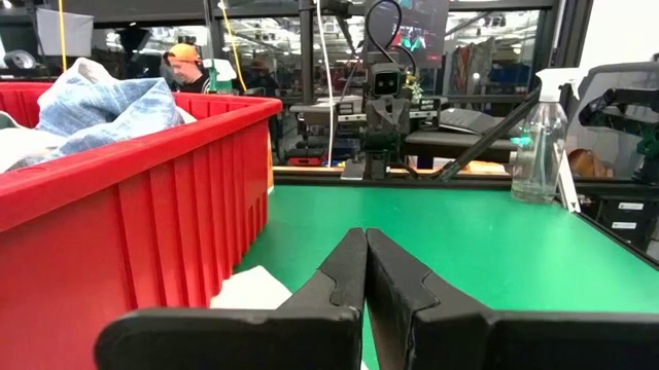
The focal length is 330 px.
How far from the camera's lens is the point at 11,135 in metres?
0.343

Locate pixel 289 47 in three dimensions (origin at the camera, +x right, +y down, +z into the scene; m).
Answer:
(-0.422, -1.397, 3.289)

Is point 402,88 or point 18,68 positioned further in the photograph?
point 18,68

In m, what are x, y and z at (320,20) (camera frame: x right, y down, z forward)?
(-0.041, -0.595, 1.167)

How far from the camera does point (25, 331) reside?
0.489ft

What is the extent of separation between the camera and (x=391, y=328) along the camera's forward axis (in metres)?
0.081

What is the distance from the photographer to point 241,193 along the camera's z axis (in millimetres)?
425

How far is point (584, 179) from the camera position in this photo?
73.8 cm

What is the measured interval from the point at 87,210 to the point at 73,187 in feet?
0.092

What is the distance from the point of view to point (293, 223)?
1.877 ft

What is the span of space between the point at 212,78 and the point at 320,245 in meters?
0.392

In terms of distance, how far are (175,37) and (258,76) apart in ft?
3.037

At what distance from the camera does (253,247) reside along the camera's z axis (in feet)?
1.628

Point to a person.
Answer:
(189,68)

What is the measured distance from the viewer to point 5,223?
0.125 m

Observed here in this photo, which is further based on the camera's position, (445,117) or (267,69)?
(267,69)

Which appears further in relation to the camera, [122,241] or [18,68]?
[18,68]

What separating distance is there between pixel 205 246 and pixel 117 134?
0.523 ft
